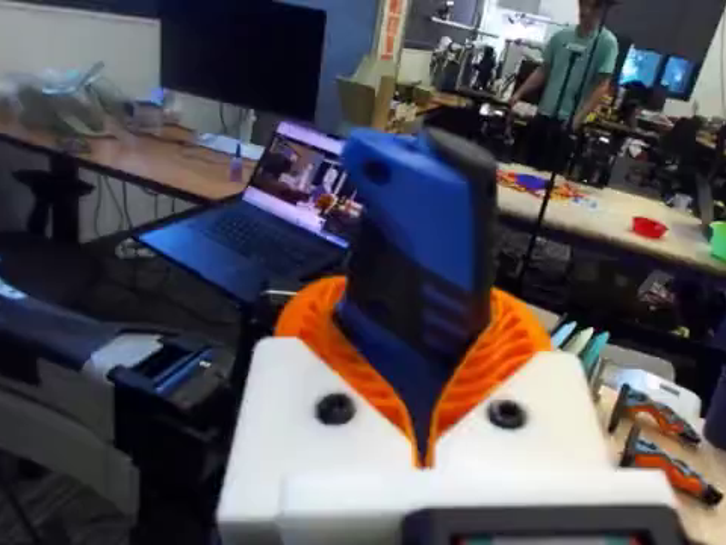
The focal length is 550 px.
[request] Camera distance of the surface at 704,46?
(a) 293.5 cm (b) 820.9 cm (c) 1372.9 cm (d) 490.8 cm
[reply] d
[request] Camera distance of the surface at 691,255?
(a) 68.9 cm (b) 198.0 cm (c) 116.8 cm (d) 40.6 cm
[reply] b
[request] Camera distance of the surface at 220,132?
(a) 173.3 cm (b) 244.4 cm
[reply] b
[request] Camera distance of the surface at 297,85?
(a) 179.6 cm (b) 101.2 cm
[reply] a
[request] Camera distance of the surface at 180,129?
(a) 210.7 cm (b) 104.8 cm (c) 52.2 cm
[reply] a
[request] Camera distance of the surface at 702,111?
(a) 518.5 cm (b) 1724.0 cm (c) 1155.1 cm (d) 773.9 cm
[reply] a
